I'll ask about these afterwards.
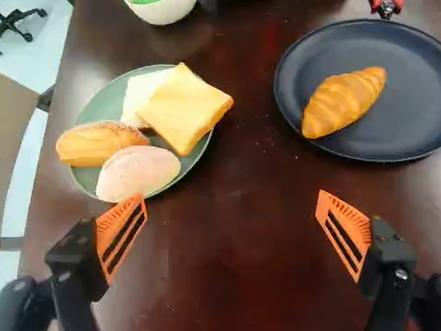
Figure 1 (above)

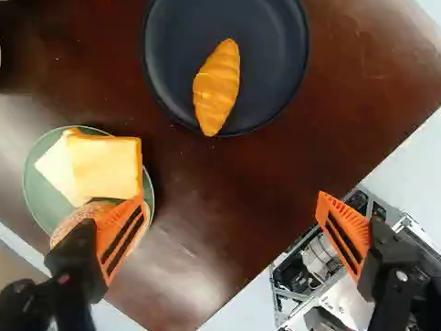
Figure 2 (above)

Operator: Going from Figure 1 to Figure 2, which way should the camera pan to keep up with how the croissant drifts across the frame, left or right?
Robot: left
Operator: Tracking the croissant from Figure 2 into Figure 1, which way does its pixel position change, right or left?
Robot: right
